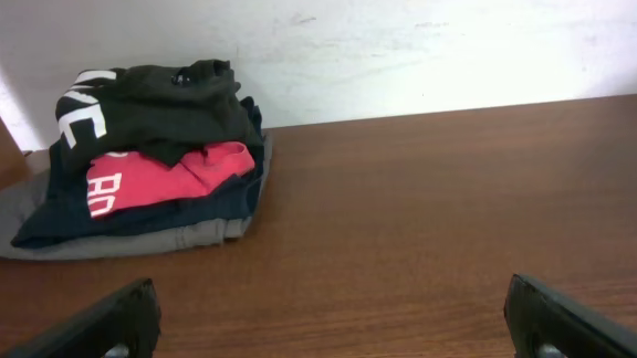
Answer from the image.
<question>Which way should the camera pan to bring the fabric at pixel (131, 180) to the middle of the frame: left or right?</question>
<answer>left</answer>
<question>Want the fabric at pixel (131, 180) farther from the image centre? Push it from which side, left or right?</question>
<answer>right</answer>
